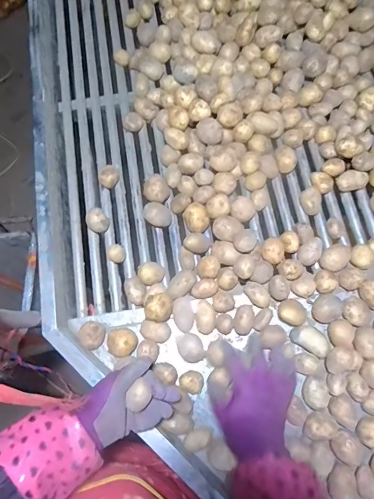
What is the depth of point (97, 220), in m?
0.62
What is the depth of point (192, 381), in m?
0.54
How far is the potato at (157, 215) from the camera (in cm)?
63.3
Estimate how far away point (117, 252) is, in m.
0.62
